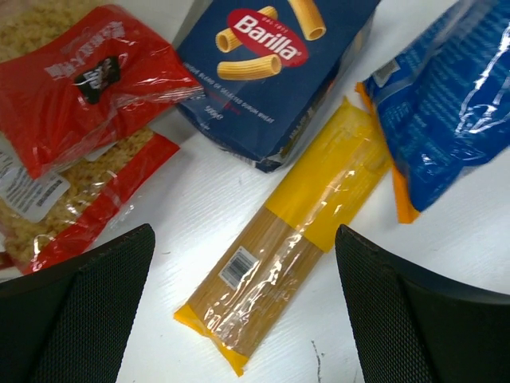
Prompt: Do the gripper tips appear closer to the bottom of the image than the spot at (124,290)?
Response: No.

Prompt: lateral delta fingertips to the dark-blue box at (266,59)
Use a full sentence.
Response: With respect to the gripper tips, the lateral displacement of the dark-blue box at (266,59) is 15 mm right.

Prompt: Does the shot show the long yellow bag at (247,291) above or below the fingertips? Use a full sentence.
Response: In the shot, the long yellow bag at (247,291) is below the fingertips.

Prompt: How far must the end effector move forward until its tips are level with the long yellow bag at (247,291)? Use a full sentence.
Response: Moving straight along its axis, the tool tip reaches the level of the long yellow bag at (247,291) after 39 mm.

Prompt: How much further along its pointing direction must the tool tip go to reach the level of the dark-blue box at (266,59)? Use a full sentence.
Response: Measured along the approach axis, the fingertips are short of the dark-blue box at (266,59) by 202 mm.

